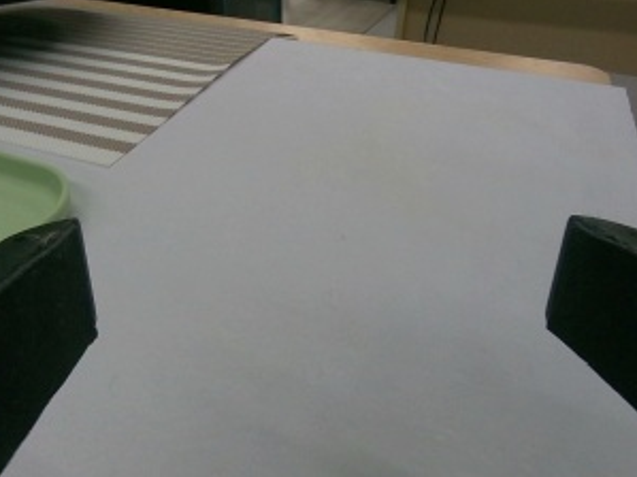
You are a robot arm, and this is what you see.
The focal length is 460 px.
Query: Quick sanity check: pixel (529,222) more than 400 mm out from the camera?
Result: no
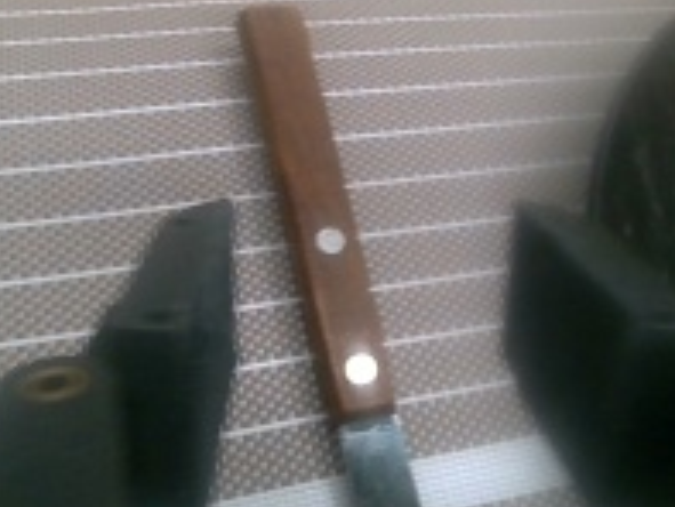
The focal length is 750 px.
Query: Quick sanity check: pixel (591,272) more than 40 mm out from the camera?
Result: yes
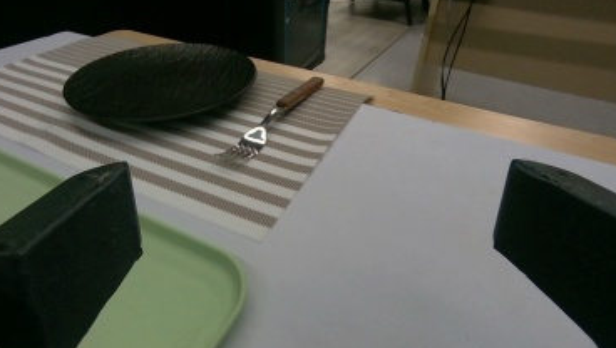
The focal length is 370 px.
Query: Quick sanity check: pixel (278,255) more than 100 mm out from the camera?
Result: yes
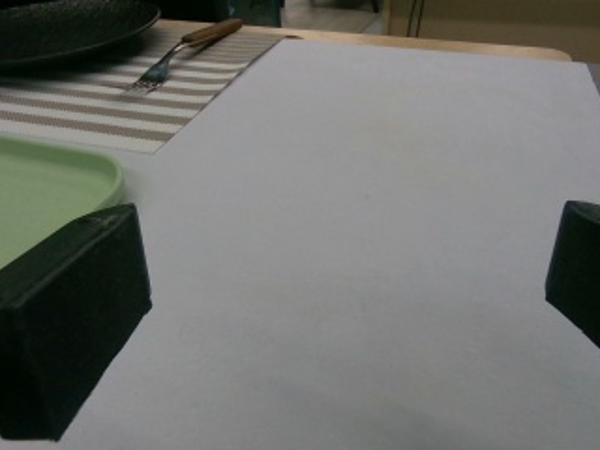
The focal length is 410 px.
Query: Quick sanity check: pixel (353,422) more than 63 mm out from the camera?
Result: yes
